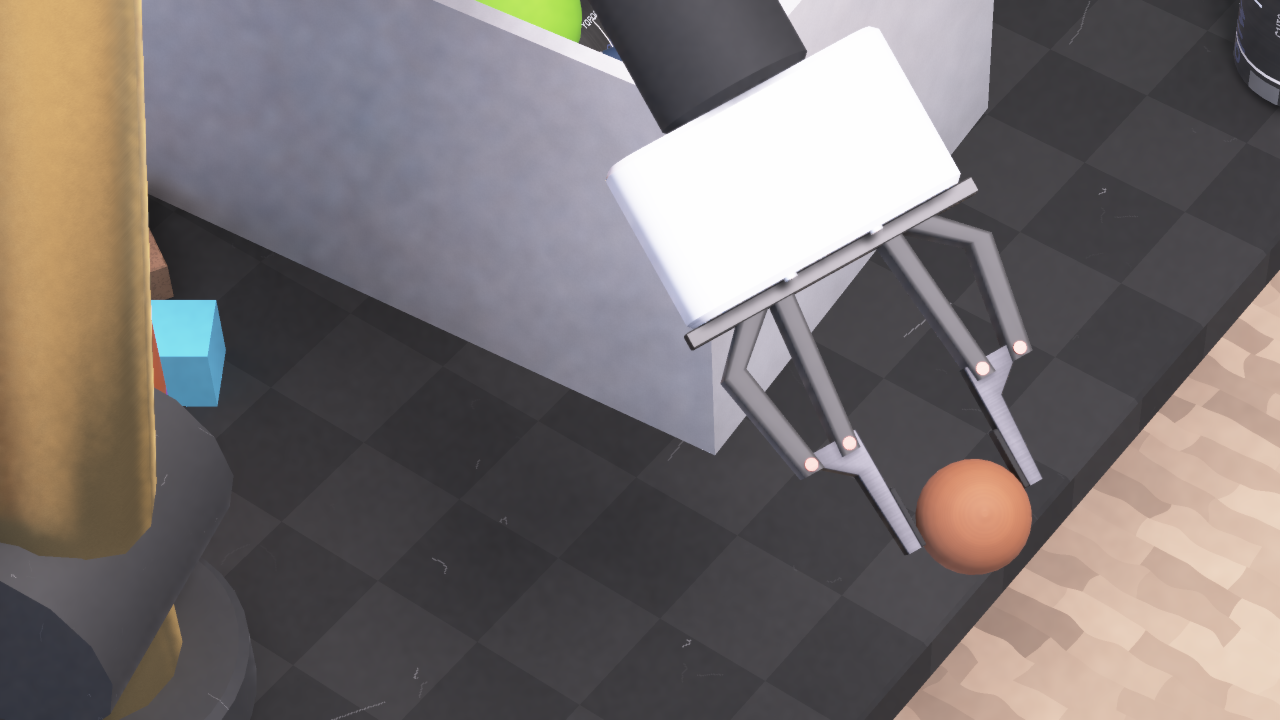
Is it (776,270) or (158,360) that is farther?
(158,360)

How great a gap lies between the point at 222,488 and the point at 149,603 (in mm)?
66

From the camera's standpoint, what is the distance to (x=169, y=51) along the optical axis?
1602 millimetres

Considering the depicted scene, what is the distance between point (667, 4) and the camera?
1.164 metres

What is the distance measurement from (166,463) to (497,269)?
230 mm

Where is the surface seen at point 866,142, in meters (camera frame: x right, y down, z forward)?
(0.077, -0.074, 1.176)

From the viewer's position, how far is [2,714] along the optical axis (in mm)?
1421

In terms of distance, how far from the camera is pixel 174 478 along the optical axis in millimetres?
1402

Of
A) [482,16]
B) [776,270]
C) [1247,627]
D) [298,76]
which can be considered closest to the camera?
[776,270]

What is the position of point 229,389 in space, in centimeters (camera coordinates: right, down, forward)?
(-19.2, 1.4, 161.4)

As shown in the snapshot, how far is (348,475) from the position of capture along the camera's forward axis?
1577 mm

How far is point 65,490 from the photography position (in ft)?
4.339

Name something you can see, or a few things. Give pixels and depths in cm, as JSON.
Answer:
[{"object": "ball", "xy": [973, 516], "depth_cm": 116.5}]

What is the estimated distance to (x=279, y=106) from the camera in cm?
158.2

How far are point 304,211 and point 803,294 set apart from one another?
0.788 ft

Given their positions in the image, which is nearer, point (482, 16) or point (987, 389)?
point (987, 389)

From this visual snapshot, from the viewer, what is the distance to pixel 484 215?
1.549 meters

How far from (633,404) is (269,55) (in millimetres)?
230
